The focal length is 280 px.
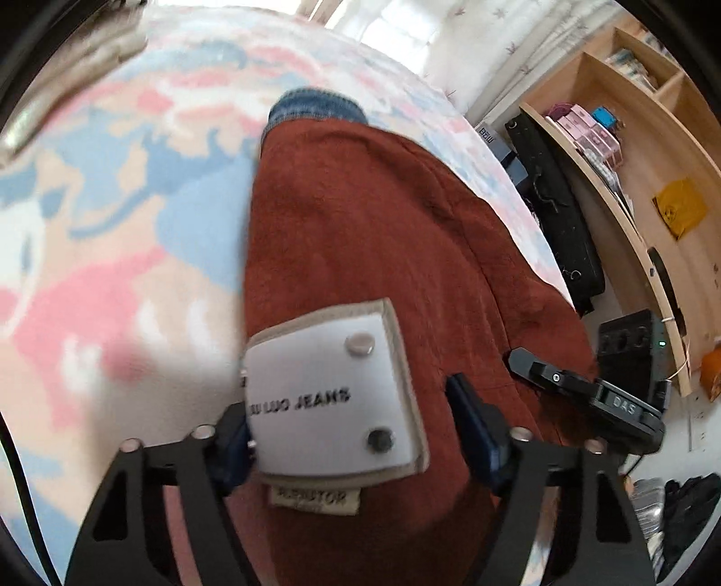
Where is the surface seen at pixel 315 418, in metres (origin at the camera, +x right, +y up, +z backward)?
(-0.012, -0.032, -0.075)

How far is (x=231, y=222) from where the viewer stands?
0.516 ft

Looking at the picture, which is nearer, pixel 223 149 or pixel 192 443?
pixel 192 443

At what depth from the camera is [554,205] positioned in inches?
28.49

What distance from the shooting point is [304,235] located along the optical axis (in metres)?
0.131

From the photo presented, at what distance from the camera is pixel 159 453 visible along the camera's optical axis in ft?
0.197

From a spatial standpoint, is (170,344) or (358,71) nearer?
(170,344)

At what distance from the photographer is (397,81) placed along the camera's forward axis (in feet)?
1.729

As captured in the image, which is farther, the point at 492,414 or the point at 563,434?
the point at 563,434

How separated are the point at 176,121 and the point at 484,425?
29.3 centimetres

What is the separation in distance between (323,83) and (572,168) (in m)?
0.976

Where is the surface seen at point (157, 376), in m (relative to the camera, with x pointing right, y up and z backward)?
(-0.093, -0.032, -0.101)

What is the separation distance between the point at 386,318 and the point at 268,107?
282mm

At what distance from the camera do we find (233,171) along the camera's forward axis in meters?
0.174

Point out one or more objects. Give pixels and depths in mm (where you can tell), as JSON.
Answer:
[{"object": "pastel patterned bedspread", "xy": [113, 203]}, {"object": "rust-brown garment", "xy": [383, 226]}, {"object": "white patch label", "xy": [334, 397], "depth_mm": 76}, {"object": "black case", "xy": [554, 203], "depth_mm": 721}]

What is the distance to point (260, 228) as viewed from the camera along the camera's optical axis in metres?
0.133

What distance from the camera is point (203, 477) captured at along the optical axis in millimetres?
53

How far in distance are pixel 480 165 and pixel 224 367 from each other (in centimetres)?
60.0
